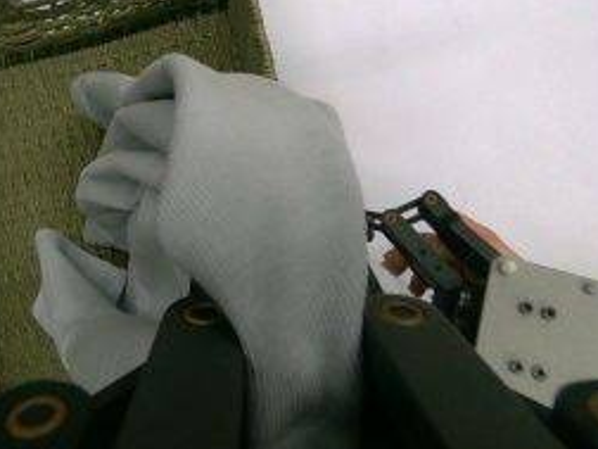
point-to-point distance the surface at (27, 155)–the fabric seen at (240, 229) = 38.7 centimeters
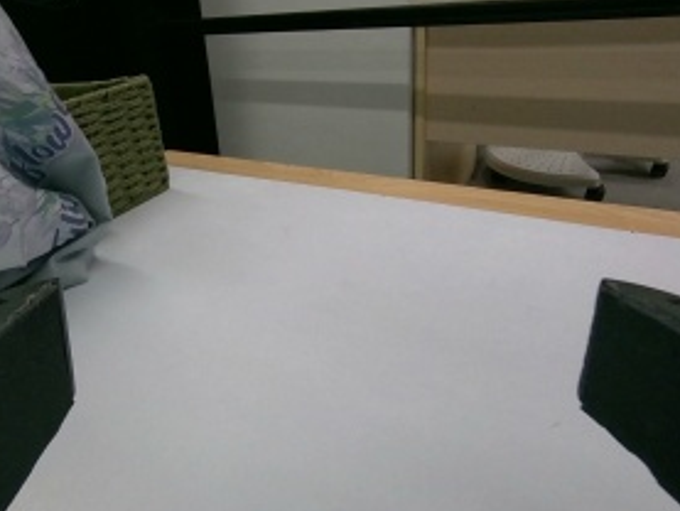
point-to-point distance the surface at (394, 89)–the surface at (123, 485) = 148.8 centimeters
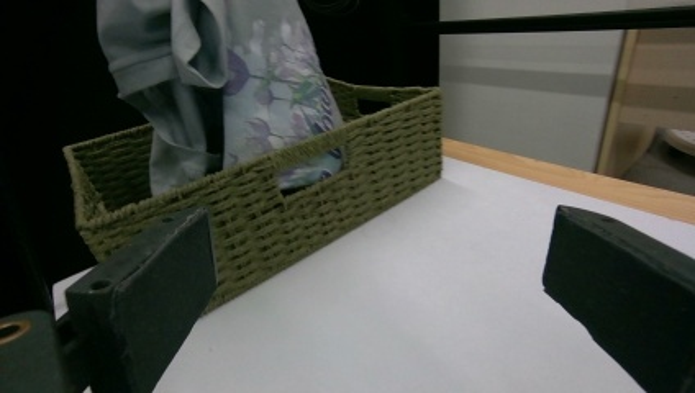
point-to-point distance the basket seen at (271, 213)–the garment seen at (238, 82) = 11.8 centimeters
